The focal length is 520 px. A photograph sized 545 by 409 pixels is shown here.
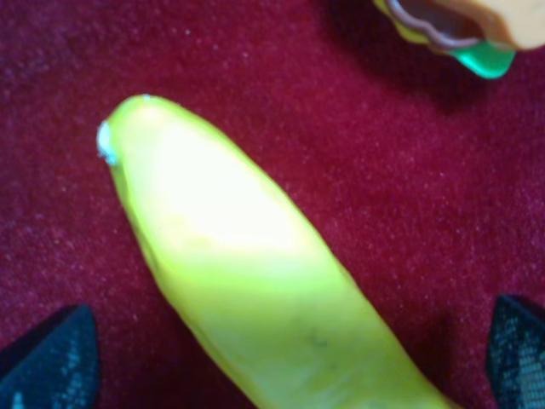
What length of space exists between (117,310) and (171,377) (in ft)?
0.074

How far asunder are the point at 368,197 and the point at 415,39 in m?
0.039

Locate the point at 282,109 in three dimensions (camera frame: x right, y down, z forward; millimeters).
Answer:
(2, -22, 122)

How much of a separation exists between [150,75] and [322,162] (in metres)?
0.045

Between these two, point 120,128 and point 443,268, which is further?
point 443,268

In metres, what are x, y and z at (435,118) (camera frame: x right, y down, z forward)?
(0.041, -0.022, 0.132)

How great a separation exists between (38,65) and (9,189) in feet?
0.088

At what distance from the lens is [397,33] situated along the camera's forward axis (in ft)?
0.408

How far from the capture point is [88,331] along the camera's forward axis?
12.0 cm

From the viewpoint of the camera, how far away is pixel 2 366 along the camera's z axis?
0.095 m

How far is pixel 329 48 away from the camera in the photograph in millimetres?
121

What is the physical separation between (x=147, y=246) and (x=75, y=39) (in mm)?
48

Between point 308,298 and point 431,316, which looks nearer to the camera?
point 308,298

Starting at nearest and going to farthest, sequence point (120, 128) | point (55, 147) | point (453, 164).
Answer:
point (120, 128)
point (55, 147)
point (453, 164)

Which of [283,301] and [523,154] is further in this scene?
[523,154]

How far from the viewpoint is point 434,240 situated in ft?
0.460

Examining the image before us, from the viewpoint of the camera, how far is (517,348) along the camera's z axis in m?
0.117

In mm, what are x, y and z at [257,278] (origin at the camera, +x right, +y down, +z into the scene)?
(-3, 13, 93)

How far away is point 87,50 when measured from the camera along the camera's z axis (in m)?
0.109

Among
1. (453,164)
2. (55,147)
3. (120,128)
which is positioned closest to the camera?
(120,128)

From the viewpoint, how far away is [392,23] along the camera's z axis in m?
0.123

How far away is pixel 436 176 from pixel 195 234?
0.073m

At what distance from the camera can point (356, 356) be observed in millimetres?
102
